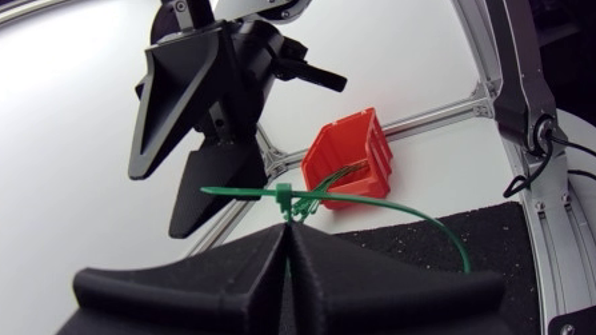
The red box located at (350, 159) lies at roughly 0.757 meters from the camera.
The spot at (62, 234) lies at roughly 0.472 meters from the camera.
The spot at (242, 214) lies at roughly 0.843 meters from the camera.
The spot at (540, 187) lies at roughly 0.303 meters from the camera.
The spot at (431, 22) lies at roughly 0.613 meters from the camera.
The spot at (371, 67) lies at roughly 0.739 meters from the camera.
